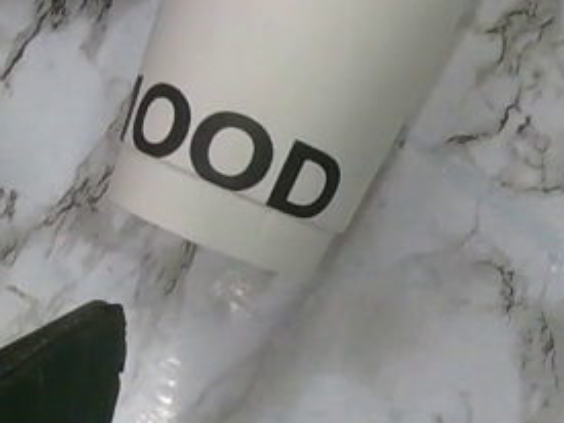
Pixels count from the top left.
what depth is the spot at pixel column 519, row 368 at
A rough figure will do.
252 mm
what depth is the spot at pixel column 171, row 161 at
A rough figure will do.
198 mm
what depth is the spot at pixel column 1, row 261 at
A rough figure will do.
261 mm
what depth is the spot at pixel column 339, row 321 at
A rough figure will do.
256 mm
